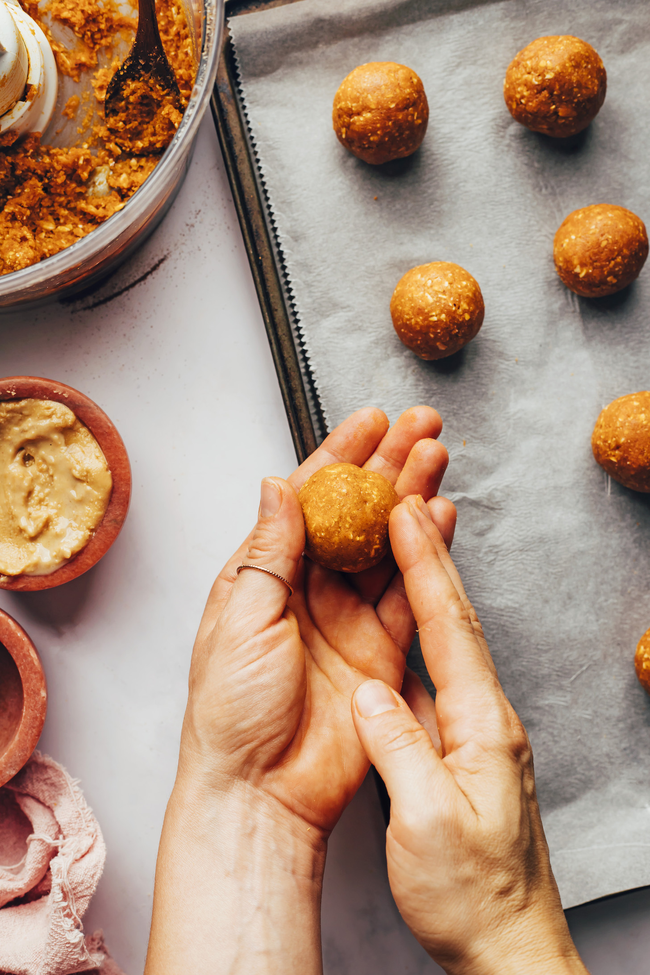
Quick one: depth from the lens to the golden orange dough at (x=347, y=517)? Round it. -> 31 cm
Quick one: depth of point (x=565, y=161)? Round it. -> 38 cm
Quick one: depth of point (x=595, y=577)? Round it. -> 38 cm
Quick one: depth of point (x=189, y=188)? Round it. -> 39 cm
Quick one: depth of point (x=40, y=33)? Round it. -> 35 cm
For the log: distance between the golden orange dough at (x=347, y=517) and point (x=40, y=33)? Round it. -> 23 cm
